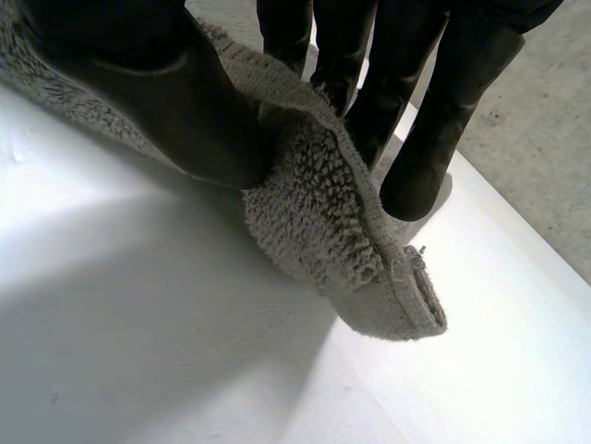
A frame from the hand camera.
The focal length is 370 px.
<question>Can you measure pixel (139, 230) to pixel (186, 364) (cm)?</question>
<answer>5.5 centimetres</answer>
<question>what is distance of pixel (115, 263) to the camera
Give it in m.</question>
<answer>0.131 metres</answer>
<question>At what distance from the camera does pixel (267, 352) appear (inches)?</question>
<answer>5.7 inches</answer>
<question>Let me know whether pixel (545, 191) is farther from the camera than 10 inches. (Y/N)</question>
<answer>Y</answer>
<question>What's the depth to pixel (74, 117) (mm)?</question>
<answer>155 millimetres</answer>
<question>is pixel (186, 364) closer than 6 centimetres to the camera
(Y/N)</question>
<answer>N</answer>
